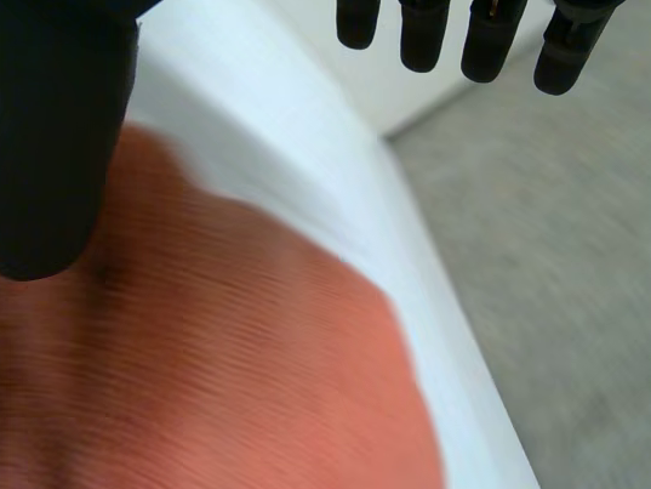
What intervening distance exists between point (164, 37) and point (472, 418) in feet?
1.520

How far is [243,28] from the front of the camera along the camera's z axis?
529mm

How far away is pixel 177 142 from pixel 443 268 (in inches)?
22.37

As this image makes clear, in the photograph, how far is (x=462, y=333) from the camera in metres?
0.668

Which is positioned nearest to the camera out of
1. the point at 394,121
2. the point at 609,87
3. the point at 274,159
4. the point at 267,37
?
the point at 274,159

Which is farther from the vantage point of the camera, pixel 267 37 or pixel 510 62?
pixel 510 62

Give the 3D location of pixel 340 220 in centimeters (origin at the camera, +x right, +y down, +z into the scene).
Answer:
(1.5, -2.4, 47.5)

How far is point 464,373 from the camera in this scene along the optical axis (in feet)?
1.864

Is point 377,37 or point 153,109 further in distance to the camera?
point 377,37

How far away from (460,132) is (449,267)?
0.263 metres

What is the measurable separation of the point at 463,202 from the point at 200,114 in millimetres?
577

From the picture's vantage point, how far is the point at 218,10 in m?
0.491

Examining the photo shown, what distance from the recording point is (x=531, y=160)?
2.537 ft

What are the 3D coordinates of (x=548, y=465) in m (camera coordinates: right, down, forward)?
(0.287, 0.284, 0.607)

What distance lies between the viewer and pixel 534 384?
0.651 meters

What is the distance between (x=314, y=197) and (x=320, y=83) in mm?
346

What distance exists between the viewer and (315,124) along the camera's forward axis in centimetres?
58.1

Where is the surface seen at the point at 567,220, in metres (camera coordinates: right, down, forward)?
(0.363, -0.036, 0.704)

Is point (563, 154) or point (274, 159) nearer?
point (274, 159)

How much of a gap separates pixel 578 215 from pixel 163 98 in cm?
61.7

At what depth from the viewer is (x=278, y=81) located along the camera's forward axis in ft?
1.773

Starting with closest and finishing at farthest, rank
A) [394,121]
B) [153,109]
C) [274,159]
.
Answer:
[153,109] → [274,159] → [394,121]

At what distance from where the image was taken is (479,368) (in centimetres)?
65.3
